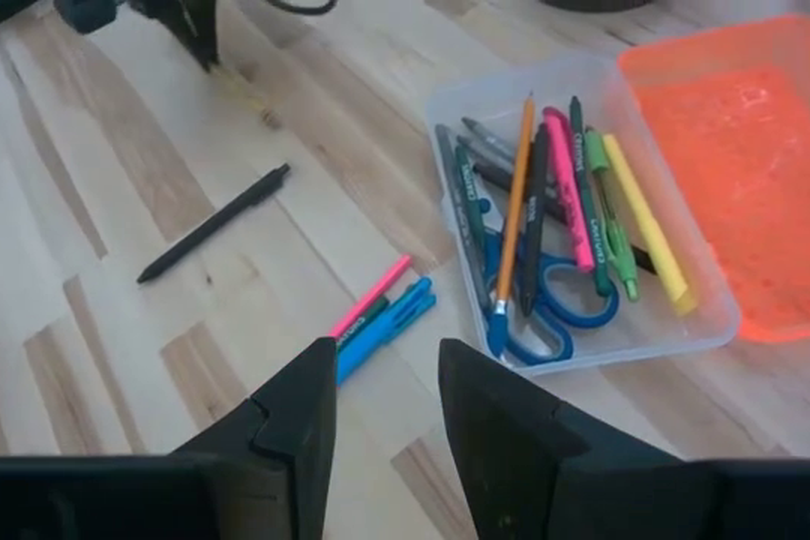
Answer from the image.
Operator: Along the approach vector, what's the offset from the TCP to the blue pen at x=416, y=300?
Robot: 19.3 cm
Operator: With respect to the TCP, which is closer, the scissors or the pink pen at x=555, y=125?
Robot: the scissors
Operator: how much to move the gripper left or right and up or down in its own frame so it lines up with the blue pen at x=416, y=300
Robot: right 3.7 cm, down 7.2 cm
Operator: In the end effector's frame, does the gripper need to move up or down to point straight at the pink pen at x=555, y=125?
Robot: up
